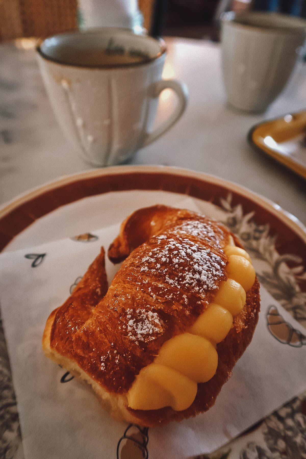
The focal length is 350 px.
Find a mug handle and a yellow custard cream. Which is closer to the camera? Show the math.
Mug handle: at (175, 114), depth ≈ 26.9 cm
Yellow custard cream: at (194, 344), depth ≈ 14.9 cm
Compare the depths: 14.9 < 26.9
Answer: yellow custard cream
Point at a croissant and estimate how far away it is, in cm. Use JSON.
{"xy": [160, 317], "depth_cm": 15.4}
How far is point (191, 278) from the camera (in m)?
0.163
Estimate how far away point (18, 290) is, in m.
0.190
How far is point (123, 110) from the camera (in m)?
0.236
